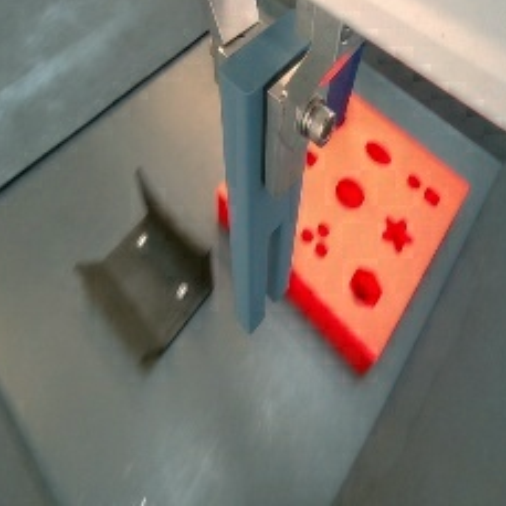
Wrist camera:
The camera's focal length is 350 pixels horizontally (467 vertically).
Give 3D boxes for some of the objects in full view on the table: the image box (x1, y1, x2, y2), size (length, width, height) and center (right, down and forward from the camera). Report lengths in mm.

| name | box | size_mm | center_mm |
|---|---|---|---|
| black metal bracket | [77, 170, 212, 365] | [124, 105, 50] | [-125, 11, 402] |
| red board with holes | [287, 95, 468, 371] | [235, 171, 50] | [136, -39, 441] |

